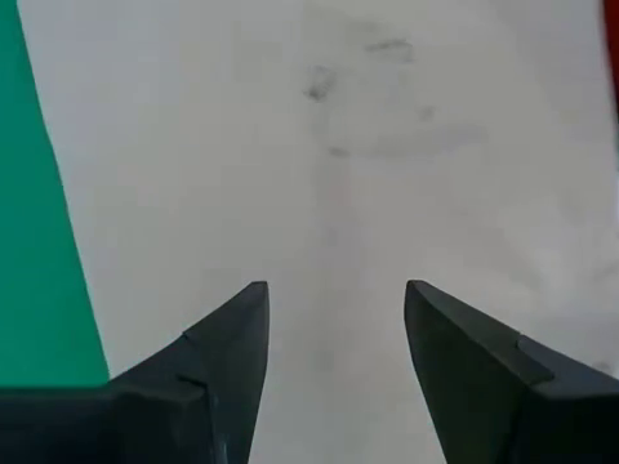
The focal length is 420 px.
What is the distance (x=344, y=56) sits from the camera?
22.9 centimetres

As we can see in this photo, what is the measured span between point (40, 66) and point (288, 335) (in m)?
0.168

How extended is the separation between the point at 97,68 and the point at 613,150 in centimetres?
31.7

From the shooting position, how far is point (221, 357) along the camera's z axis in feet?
0.211

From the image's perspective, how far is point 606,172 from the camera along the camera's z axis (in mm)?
279

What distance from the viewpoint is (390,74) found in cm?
23.7

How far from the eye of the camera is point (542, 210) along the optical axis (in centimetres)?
26.1

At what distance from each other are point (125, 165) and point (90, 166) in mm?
15

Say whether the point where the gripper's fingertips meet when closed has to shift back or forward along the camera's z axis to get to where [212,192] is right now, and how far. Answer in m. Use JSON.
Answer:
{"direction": "forward", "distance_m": 0.093}

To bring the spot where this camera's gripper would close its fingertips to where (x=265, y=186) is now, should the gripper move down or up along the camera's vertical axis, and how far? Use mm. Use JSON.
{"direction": "up", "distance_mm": 42}

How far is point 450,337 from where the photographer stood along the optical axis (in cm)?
8.5

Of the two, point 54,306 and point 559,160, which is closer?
point 54,306

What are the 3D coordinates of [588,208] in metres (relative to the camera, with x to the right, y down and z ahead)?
(0.181, -0.015, 0.272)

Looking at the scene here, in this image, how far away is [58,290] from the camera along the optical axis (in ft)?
0.589

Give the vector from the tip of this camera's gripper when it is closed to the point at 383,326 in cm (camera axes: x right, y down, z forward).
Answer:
(3.1, 3.2, 11.7)

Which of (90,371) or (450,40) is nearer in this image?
(90,371)

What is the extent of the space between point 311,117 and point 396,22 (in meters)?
0.080

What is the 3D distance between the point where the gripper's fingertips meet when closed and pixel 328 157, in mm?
127

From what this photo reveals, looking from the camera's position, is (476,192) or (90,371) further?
(476,192)

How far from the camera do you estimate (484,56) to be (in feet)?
0.842

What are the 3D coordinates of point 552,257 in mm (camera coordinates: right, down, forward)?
(151, 16, 261)

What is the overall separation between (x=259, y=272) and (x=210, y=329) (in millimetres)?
133

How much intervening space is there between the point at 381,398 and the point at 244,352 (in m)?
0.172

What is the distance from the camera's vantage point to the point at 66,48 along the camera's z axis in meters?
0.185

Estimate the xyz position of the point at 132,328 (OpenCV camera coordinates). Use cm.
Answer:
(-8.1, 4.4, 18.8)
